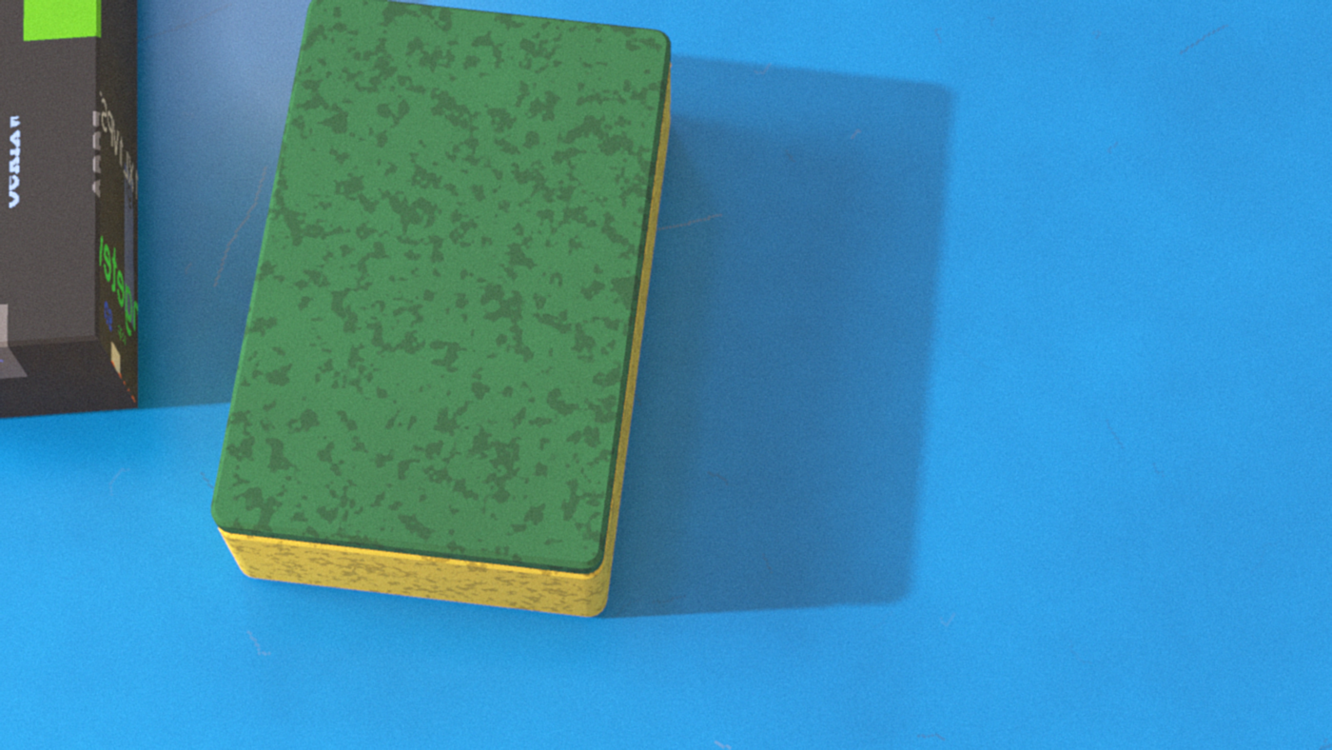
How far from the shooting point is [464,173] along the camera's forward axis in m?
0.485

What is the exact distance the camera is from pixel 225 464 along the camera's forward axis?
1.519 feet

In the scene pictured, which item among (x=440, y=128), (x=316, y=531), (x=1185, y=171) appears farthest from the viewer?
(x=1185, y=171)

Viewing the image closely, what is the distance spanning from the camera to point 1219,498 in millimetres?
500

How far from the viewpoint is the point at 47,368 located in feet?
1.580

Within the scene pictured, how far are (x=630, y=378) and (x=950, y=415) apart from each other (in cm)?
7.0

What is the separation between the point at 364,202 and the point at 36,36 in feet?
0.248

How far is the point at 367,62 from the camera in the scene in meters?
0.494

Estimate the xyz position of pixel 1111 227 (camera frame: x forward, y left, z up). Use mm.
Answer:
(522, -95, 31)

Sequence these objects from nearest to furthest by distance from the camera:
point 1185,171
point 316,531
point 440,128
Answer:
point 316,531
point 440,128
point 1185,171

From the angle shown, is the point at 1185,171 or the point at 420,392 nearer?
the point at 420,392

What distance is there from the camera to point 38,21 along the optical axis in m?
0.494

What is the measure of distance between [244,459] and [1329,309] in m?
0.226

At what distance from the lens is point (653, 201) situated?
49.4cm

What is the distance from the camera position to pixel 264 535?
462mm

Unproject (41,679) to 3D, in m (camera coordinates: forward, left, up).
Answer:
(0.486, 0.123, -0.060)

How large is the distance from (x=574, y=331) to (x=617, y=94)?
0.169ft

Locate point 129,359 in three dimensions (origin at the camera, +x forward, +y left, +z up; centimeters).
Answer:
(50.0, 10.9, 0.3)

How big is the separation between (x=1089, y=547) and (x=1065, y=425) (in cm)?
2.6

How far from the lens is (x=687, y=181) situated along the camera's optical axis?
525 mm

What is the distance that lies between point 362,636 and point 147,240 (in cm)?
9.9
